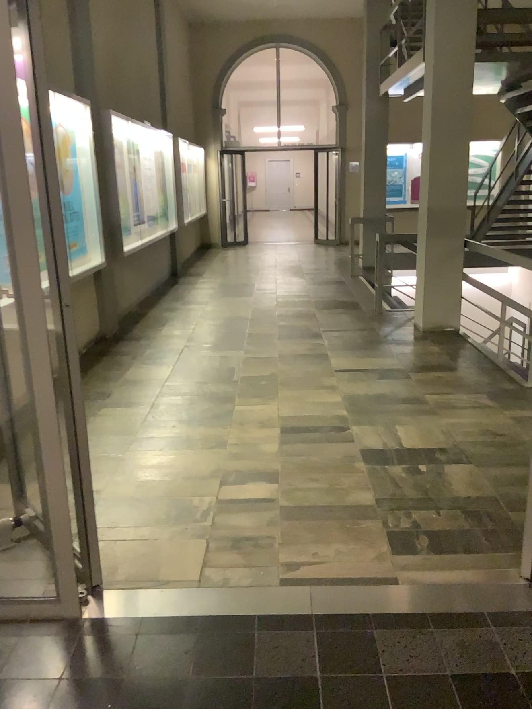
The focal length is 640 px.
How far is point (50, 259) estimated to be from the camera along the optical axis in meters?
2.09

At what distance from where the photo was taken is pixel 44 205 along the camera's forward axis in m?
2.04

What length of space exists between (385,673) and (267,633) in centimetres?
41

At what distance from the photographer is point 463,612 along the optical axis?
2236 mm

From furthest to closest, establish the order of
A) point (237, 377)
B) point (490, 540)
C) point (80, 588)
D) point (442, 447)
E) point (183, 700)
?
point (237, 377)
point (442, 447)
point (490, 540)
point (80, 588)
point (183, 700)

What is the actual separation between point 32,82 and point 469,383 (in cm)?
369

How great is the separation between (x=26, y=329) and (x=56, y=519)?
64 cm

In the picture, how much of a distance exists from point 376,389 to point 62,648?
299 centimetres

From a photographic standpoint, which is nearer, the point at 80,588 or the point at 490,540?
the point at 80,588

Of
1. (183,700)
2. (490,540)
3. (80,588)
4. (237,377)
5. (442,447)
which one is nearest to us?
(183,700)

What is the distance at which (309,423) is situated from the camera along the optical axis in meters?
4.03

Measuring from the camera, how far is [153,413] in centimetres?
426

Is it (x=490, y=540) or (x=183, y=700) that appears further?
(x=490, y=540)

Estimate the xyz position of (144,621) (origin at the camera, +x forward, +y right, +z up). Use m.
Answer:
(2.23, -0.42, -0.93)

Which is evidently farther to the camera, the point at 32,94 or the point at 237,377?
the point at 237,377

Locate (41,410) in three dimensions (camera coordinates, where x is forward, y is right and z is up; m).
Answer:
(2.11, -0.73, -0.18)

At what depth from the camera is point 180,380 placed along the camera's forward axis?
4918mm

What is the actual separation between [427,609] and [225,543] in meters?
0.87

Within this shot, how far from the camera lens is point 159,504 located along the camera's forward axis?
3.06m

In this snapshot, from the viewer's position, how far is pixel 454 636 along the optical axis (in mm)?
2124

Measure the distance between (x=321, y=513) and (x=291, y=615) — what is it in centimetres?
74

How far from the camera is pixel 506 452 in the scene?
3502 millimetres

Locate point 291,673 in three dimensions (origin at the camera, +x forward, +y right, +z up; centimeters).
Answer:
(199, 8, -98)
